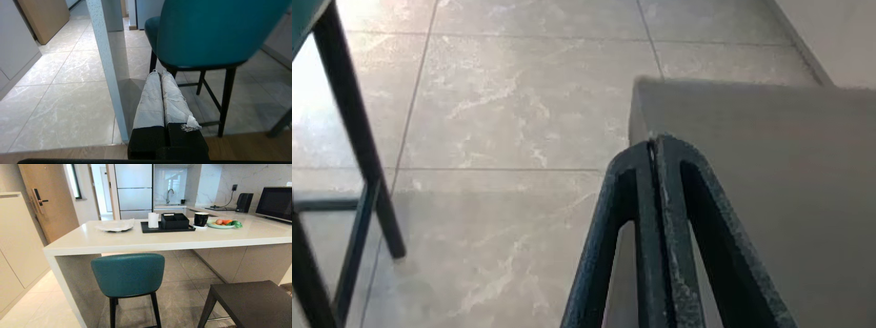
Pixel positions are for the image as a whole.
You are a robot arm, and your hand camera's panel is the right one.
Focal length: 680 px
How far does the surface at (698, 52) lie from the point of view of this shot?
roughly 1.898 m
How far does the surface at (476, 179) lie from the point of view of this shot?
roughly 1.387 m
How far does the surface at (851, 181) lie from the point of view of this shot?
roughly 0.466 m
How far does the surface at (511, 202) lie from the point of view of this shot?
roughly 1.339 m
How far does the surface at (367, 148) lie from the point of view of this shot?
roughly 1.021 m
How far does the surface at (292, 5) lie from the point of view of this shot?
roughly 0.612 m
